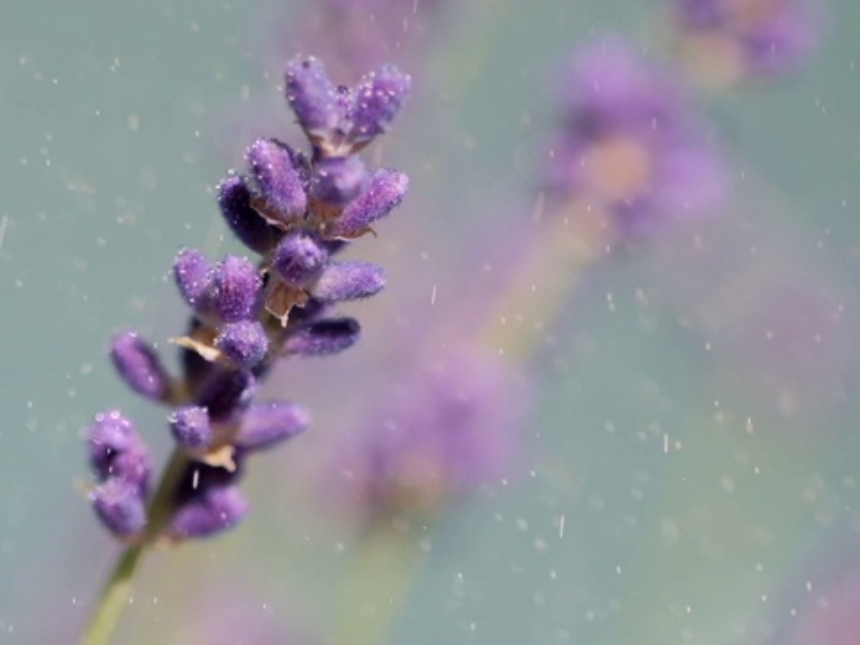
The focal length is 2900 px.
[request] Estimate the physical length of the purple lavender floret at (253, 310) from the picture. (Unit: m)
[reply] Roughly 0.037 meters
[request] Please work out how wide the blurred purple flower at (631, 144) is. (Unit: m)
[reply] Roughly 0.018 meters
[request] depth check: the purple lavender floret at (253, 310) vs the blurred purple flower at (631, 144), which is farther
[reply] The blurred purple flower
